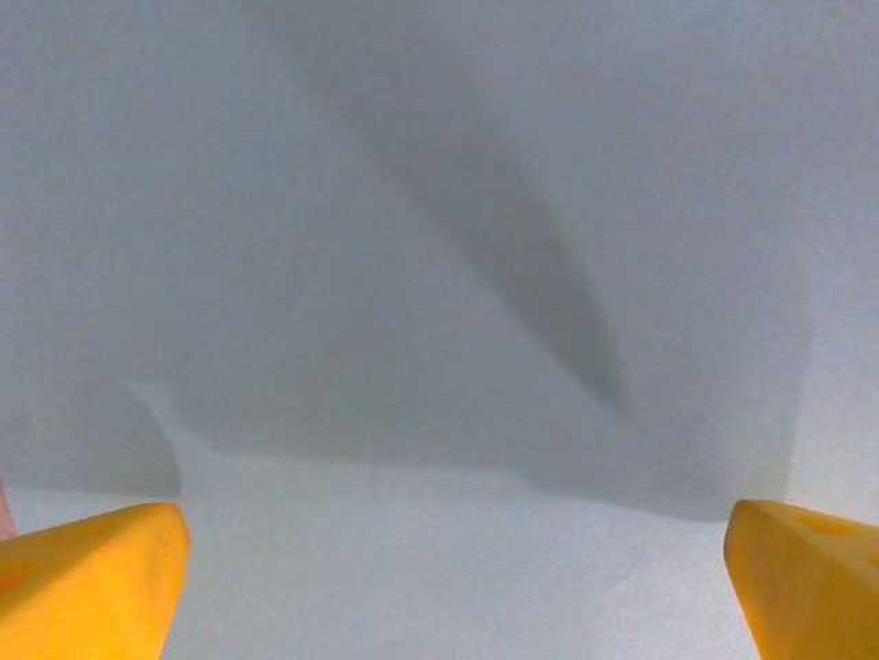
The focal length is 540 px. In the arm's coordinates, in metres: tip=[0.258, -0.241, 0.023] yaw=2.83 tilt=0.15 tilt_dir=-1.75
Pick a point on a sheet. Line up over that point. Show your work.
Sheet: at (440, 275)
Where the gripper would land: (454, 503)
Offset right in the picture: about -0.001 m
Offset up in the picture: about 0.044 m
Picture right, in the arm's axes = (cos(yaw), sin(yaw)) = (cos(2.83), sin(2.83)) = (-0.952, 0.307)
Picture up, in the arm's axes = (-sin(yaw), cos(yaw)) = (-0.307, -0.952)
Move = offset right * picture right + offset up * picture up = -0.001 * (-0.952, 0.307) + 0.044 * (-0.307, -0.952) = (-0.013, -0.042) m
New position = tip + move = (0.258, -0.241) + (-0.013, -0.042) = (0.245, -0.283) m
Length of the move = sqrt((-0.013)^2 + (-0.042)^2) = 0.044 m
Lined up to begin with (within 0.02 m)? 0.044 >= 0.02, so no
